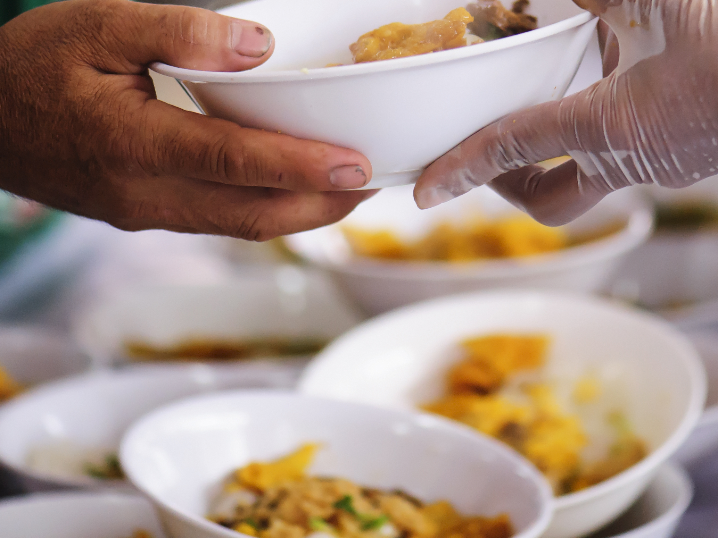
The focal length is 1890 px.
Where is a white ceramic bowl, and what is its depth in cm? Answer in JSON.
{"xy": [403, 84], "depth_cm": 68.0}
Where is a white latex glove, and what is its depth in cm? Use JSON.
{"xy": [644, 101], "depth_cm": 69.3}
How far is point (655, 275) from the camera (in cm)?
107.5
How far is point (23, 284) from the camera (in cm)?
119.4
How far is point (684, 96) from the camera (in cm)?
68.7
